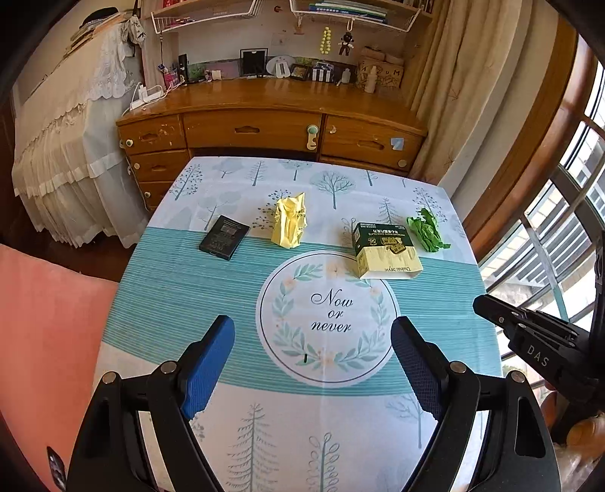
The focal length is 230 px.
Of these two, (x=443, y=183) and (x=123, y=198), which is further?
(x=123, y=198)

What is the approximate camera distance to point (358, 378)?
273 millimetres

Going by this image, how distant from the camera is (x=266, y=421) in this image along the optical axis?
0.23 m

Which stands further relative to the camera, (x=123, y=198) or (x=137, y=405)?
(x=123, y=198)

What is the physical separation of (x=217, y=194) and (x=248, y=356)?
0.33 meters

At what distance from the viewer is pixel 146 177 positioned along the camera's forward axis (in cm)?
83.0

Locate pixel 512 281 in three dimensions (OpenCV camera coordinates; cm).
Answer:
(64.9, 7.0, 54.6)

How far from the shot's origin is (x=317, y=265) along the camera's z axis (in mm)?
366

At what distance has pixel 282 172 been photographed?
497 mm

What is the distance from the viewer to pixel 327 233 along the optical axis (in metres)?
0.41

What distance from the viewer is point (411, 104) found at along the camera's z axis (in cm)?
74.1

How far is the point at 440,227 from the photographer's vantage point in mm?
454

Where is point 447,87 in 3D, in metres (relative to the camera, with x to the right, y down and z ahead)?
(0.419, -0.536, 0.478)

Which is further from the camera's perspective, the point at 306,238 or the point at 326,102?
the point at 326,102

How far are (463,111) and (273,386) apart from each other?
77.3 centimetres

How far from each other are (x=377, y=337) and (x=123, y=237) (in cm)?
136.0

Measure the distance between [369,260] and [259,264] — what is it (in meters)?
0.17

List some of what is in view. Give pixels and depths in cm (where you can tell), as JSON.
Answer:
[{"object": "flat black packet", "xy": [224, 237], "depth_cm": 36.8}, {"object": "crumpled green wrapper", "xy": [427, 229], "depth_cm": 39.1}, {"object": "tablecloth", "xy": [182, 288], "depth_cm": 31.7}, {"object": "pink mat", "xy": [45, 341]}, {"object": "crumpled yellow wrapper", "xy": [289, 221], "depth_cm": 34.2}]
